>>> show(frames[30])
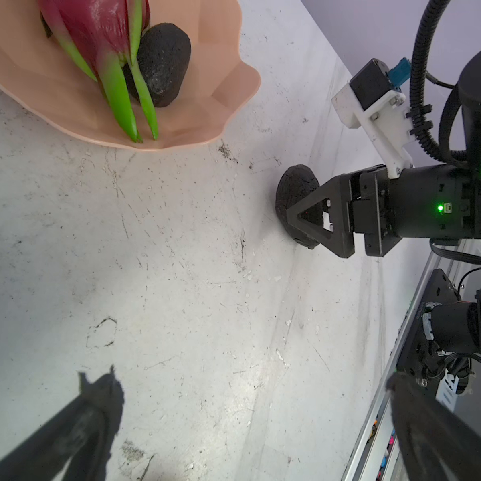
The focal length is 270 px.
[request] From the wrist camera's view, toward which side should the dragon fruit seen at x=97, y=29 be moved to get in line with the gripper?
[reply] right
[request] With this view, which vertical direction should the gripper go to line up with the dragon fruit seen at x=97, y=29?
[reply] up
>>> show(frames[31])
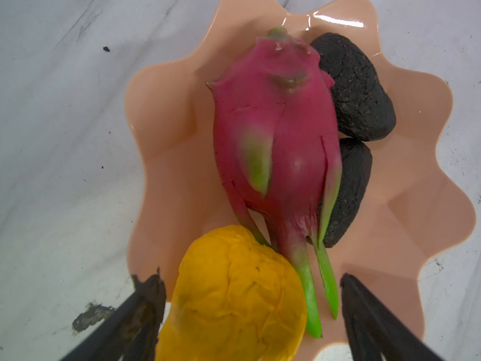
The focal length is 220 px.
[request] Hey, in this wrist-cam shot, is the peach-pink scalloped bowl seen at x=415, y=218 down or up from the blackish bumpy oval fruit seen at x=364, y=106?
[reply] down
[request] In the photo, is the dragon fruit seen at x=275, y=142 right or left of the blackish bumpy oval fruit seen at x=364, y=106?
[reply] left
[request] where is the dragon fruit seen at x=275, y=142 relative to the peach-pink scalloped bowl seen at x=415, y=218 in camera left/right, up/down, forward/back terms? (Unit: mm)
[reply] 129 millimeters left, then 55 millimeters up, then 73 millimeters back
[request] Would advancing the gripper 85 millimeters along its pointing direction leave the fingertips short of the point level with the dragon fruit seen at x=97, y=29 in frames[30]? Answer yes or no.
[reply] yes
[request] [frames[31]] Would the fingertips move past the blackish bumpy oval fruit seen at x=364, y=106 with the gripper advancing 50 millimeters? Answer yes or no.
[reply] no
